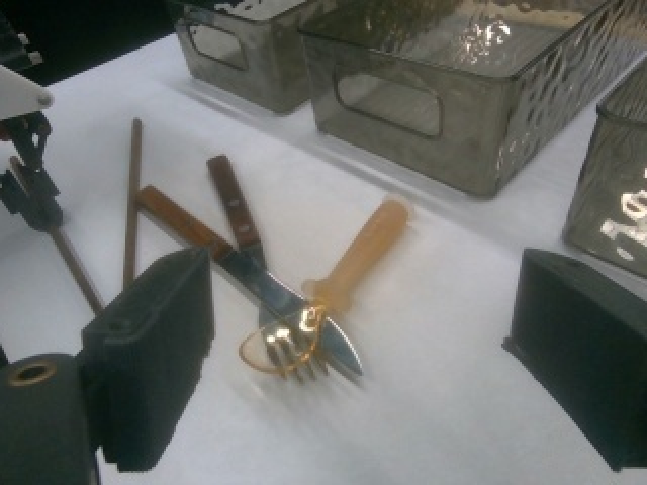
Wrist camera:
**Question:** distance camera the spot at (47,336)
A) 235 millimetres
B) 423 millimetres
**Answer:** A

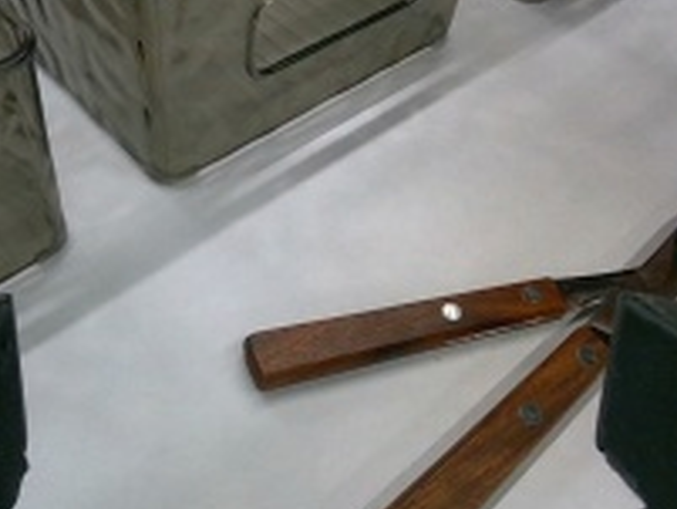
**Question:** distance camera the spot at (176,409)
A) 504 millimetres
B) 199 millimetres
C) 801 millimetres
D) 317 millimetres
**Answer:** B

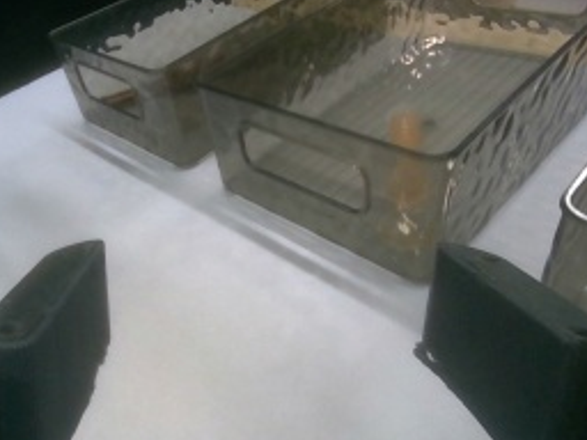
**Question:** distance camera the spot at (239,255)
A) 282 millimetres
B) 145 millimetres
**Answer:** A

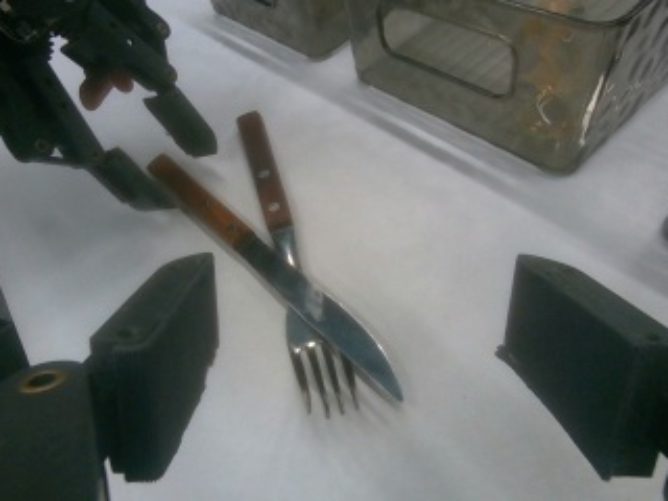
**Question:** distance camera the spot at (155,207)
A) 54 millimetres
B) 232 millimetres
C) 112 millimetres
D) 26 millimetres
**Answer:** B

